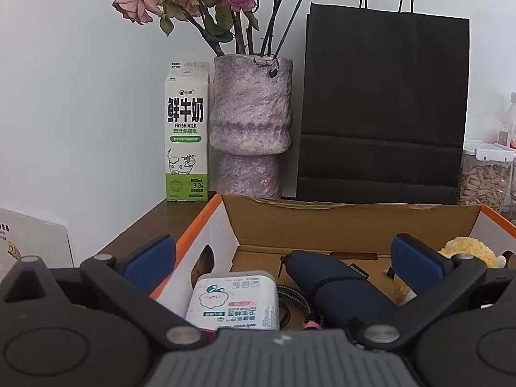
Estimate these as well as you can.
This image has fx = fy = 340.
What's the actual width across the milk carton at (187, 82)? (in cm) The width across the milk carton at (187, 82) works out to 6.9 cm.
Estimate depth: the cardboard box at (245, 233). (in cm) The z-distance from the camera to the cardboard box at (245, 233) is 38.9 cm.
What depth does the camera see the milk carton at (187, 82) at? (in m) Along the camera's viewing axis, the milk carton at (187, 82) is 0.516 m out.
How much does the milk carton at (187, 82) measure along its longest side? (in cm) In the real world, the longest dimension of the milk carton at (187, 82) is about 23.0 cm.
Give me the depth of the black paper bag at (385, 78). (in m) From the lens, the black paper bag at (385, 78) is about 0.474 m away.
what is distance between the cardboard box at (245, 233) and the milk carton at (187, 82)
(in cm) The vector from the cardboard box at (245, 233) to the milk carton at (187, 82) has a length of 26.7 cm.
